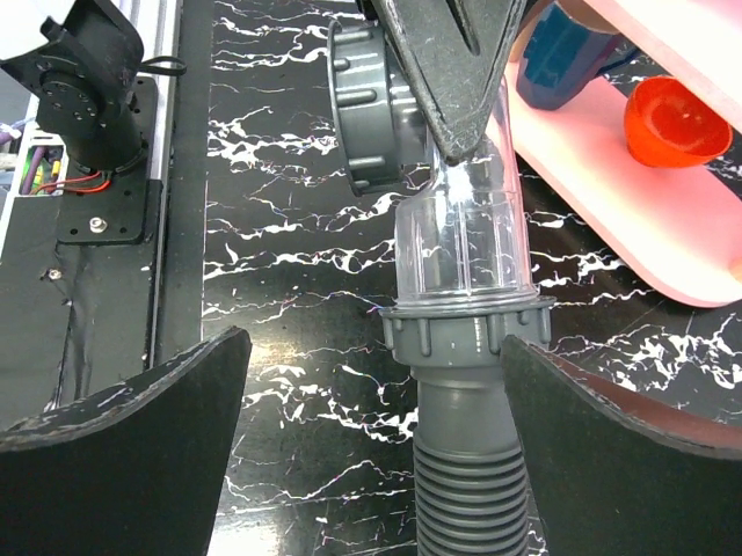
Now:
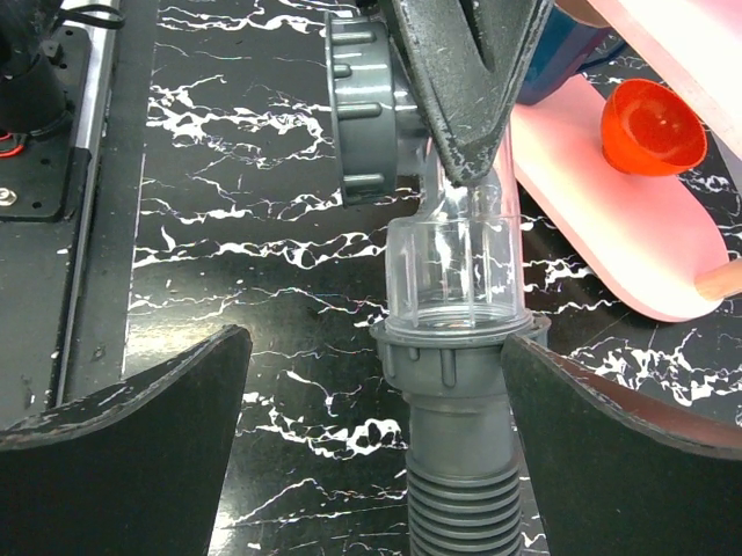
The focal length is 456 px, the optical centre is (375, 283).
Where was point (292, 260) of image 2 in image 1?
[341, 266]
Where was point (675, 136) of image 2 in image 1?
[699, 127]
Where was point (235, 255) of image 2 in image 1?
[290, 264]
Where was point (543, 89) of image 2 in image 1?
[565, 93]
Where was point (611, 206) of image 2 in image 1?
[639, 199]
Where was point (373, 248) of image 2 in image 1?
hidden
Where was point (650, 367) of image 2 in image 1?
[689, 352]
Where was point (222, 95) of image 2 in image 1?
[270, 124]
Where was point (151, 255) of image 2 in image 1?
[218, 268]
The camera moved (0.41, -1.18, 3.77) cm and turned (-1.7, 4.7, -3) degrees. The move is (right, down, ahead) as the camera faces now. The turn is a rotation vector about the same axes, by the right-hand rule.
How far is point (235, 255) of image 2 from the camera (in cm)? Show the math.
Same point in image 1: (290, 264)
Lens distortion: small
With the camera's turn undone = (290, 264) rotated by (1.7, -4.7, 3) degrees = (252, 244)
Disparity in x = 252 − 235 = 17 px
Pixels from centre = 252 − 375 = -123 px
Depth = (focal length × move right − pixels from centre × move ahead) ÷ disparity = (456 × 0.41 − (-123) × 3.77) ÷ 17 = (186.96 − (-463.71)) ÷ 17 = 650.67 ÷ 17 = 38.3 cm
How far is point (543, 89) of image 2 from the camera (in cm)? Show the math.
Same point in image 1: (565, 93)
Lens distortion: small
With the camera's turn undone = (565, 93) rotated by (1.7, -4.7, 3) degrees = (534, 92)
Disparity in x = 534 − 543 = -9 px, too small to triangulate
Estimated depth ≈ 46.8 cm
